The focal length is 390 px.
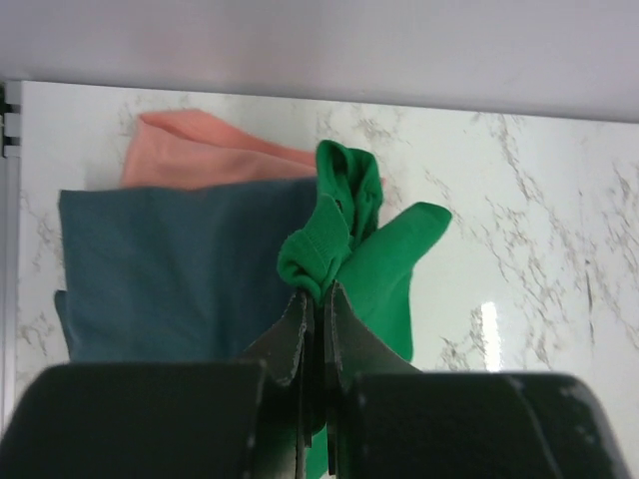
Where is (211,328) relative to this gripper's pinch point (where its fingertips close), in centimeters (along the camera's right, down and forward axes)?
(-8.8, 5.0, 15.7)

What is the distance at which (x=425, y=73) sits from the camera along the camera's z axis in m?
0.361

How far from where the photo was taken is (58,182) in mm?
336

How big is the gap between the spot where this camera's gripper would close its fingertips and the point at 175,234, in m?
0.202

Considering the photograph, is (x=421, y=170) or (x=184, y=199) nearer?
(x=184, y=199)

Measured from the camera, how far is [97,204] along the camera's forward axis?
0.301 m

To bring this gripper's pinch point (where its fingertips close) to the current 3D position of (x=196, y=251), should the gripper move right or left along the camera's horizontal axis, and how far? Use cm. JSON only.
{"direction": "left", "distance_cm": 10.1}

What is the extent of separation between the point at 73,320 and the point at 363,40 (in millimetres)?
305

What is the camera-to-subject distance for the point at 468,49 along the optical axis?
31.9 centimetres

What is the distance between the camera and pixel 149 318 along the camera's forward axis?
29.7 centimetres

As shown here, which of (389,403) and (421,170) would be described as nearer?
(389,403)

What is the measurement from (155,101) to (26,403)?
0.381 meters

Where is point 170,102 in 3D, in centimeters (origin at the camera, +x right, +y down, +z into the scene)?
(-14.4, -13.0, 36.3)

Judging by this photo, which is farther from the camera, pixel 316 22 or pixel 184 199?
pixel 184 199

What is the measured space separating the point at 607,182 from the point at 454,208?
21.7 cm

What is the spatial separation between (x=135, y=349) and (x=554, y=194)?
46.5 centimetres

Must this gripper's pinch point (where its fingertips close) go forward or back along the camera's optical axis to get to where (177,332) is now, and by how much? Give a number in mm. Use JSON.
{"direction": "forward", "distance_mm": 151}

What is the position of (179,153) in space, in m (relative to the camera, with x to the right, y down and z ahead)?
(-0.125, -0.076, 0.335)

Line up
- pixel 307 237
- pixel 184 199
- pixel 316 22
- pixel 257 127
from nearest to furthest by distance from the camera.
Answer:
pixel 307 237, pixel 316 22, pixel 184 199, pixel 257 127

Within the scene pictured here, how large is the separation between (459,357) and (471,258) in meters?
0.106

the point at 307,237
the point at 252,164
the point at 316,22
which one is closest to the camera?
the point at 307,237

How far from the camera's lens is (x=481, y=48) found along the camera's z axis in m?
0.318

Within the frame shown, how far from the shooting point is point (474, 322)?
0.420 m

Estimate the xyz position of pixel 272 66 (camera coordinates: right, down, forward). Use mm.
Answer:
(-46, -153, 341)

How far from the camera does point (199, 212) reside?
0.319 m

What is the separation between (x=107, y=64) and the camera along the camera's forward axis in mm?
323
